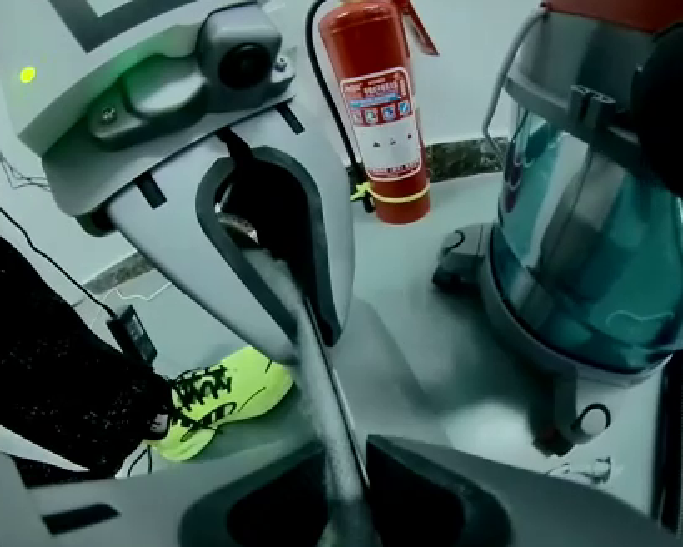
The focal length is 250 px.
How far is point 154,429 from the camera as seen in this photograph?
0.907 feet

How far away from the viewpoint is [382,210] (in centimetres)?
55.1

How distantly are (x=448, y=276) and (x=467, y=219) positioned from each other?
0.192 m

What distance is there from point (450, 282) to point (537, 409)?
233 mm

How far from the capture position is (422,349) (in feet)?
1.182

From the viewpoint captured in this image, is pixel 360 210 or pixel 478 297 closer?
pixel 478 297

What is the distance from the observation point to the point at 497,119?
18.99 inches

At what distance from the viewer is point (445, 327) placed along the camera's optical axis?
370mm

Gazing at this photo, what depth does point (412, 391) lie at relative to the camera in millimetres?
323

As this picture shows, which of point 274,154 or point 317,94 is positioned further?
point 317,94

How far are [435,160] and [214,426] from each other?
2.337 feet

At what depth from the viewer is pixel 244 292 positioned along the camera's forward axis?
3.71 inches

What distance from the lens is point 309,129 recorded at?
11.2 cm

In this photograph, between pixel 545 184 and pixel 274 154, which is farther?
pixel 545 184

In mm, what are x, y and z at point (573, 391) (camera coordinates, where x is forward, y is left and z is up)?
(188, -252, -117)

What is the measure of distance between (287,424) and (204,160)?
0.391 meters

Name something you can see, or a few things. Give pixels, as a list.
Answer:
- strip [325, 407]

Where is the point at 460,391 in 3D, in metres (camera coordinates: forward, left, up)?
(0.304, -0.168, -0.162)
